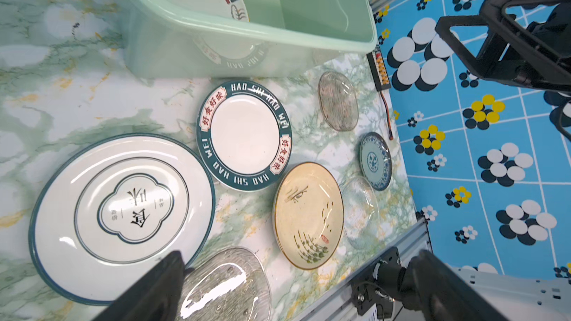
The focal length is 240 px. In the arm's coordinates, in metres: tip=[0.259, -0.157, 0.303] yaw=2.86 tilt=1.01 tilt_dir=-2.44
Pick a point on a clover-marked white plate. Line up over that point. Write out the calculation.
Clover-marked white plate: pixel (125, 204)
Where the gripper would land: (147, 228)
Gap right in the image ~ -0.028 m
Gap up in the image ~ 0.027 m
Image right, in the arm's axes = (cos(yaw), sin(yaw)) = (cos(2.86), sin(2.86)) = (-0.961, 0.278)
Image up, in the arm's axes = (-sin(yaw), cos(yaw)) = (-0.278, -0.961)
Move = gap right * image right + gap up * image up = -0.028 * (-0.961, 0.278) + 0.027 * (-0.278, -0.961) = (0.019, -0.034) m
Target = tip + move = (0.259, -0.157) + (0.019, -0.034) = (0.278, -0.191) m
Length of the move = sqrt(0.019**2 + (-0.034)**2) = 0.039 m
Already lined up (within 0.02 m)? 0.039 >= 0.02, so no
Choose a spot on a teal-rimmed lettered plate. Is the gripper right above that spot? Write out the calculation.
Teal-rimmed lettered plate: pixel (245, 136)
Where the gripper would land: (147, 228)
Gap right in the image ~ 0.126 m
Gap up in the image ~ 0.134 m
Image right, in the arm's axes = (cos(yaw), sin(yaw)) = (cos(2.86), sin(2.86)) = (-0.961, 0.278)
Image up, in the arm's axes = (-sin(yaw), cos(yaw)) = (-0.278, -0.961)
Move = gap right * image right + gap up * image up = 0.126 * (-0.961, 0.278) + 0.134 * (-0.278, -0.961) = (-0.158, -0.094) m
Target = tip + move = (0.259, -0.157) + (-0.158, -0.094) = (0.101, -0.251) m
Length of the move = sqrt((-0.158)**2 + (-0.094)**2) = 0.184 m
Lined up (within 0.02 m)? 0.184 >= 0.02, so no
